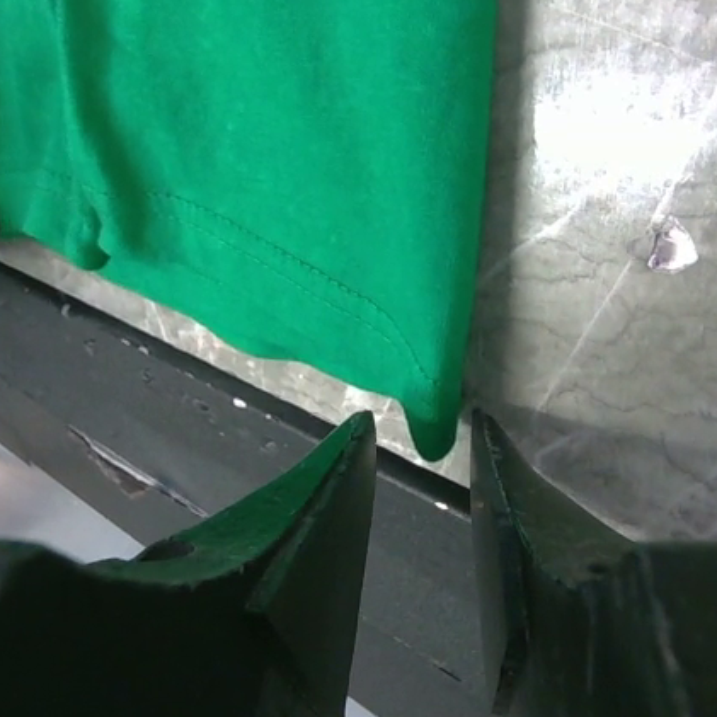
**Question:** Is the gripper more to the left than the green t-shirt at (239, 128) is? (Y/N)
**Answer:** N

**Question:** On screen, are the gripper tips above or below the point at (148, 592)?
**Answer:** above

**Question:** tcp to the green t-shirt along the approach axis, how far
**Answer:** about 5.6 cm

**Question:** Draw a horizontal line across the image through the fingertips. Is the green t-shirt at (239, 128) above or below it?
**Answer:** above

